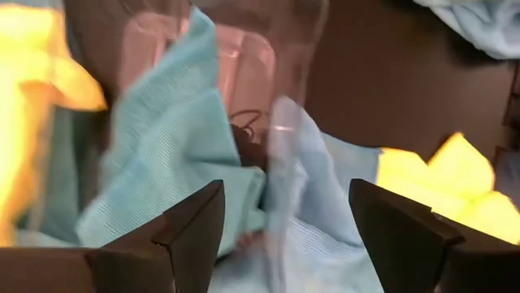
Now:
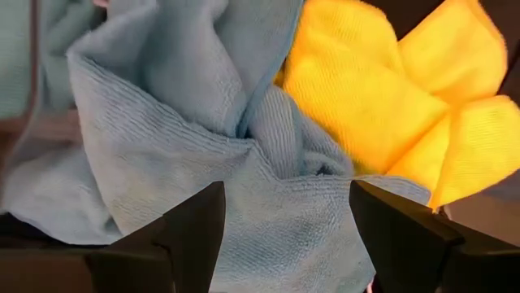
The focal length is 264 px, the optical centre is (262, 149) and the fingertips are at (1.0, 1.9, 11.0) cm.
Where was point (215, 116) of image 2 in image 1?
[350, 236]
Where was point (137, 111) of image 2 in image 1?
[321, 242]
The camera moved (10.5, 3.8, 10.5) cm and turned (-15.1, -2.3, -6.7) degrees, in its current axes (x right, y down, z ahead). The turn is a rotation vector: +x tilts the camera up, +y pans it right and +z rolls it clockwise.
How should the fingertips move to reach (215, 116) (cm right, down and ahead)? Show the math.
Same point in image 1: (350, 236)
Lens distortion: small
Corrected for the turn = (350, 236) rotated by (15.1, 2.3, 6.7) degrees = (350, 174)
Parallax in x = 350 - 215 = 135 px
Pixels from centre = 350 - 262 = 88 px
Depth = (focal length * move right - pixels from centre * move ahead) / parallax = (264 * 10.5 - 88 * 10.5) / 135 = (2772 - 924) / 135 = 1848 / 135 = 13.7 cm
Right of the camera = (x - centre x) * depth / focal length = (215 - 262) * 13.7 / 264 = -2.4 cm
Down from the camera = (y - centre y) * depth / focal length = (116 - 149) * 13.7 / 264 = -1.7 cm
Offset = (right, down, depth) - fingertips = (-2.4, -1.7, 13.7) - (1.0, 1.9, 11.0) = (-3.4, -3.6, 2.7) cm
Between the fingers? no
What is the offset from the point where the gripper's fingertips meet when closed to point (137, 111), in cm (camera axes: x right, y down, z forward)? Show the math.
Same point in image 1: (321, 242)
Lens distortion: small
Corrected for the turn = (321, 242) rotated by (15.1, 2.3, 6.7) degrees = (322, 176)
Parallax in x = 322 - 137 = 185 px
Pixels from centre = 322 - 262 = 60 px
Depth = (focal length * move right - pixels from centre * move ahead) / parallax = (264 * 10.5 - 60 * 10.5) / 185 = (2772 - 630) / 185 = 2142 / 185 = 11.6 cm
Right of the camera = (x - centre x) * depth / focal length = (137 - 262) * 11.6 / 264 = -5.5 cm
Down from the camera = (y - centre y) * depth / focal length = (111 - 149) * 11.6 / 264 = -1.7 cm
Offset = (right, down, depth) - fingertips = (-5.5, -1.7, 11.6) - (1.0, 1.9, 11.0) = (-6.5, -3.6, 0.6) cm
Between the fingers? no
